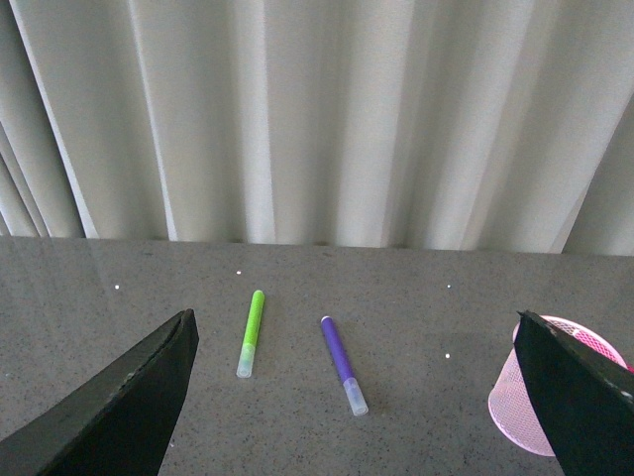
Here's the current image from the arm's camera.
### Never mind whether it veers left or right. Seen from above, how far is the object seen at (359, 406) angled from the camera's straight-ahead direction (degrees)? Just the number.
17

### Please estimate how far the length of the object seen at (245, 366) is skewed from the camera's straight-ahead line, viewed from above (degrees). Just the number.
1

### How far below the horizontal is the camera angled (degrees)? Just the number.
32

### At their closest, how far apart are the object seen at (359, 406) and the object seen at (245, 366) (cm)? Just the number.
7.6

